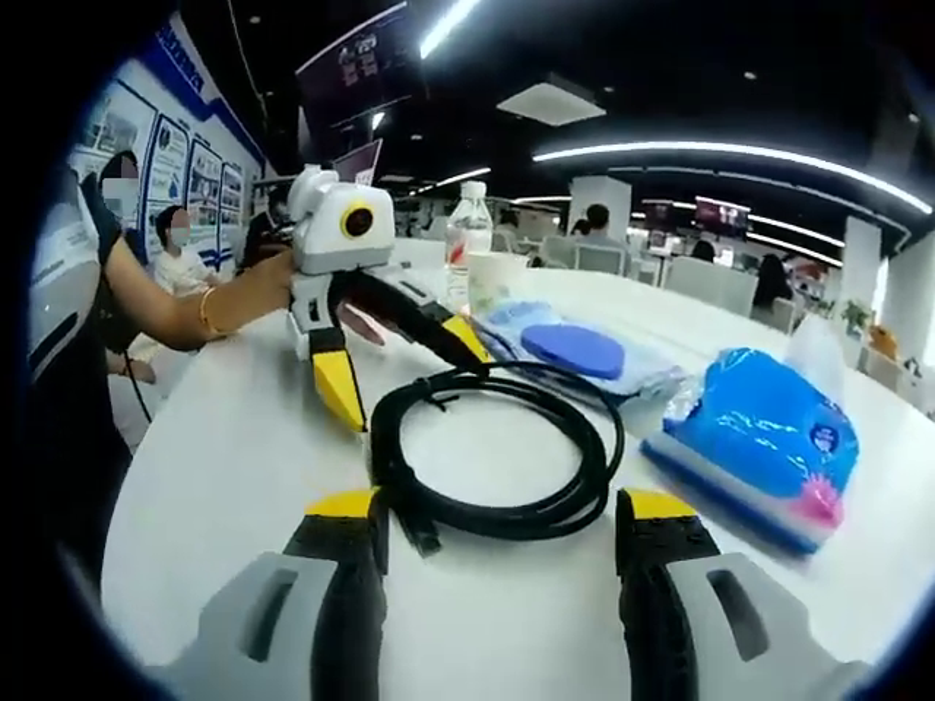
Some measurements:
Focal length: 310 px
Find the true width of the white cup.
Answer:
approx. 0.06 metres
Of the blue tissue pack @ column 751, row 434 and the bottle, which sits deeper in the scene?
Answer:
the bottle
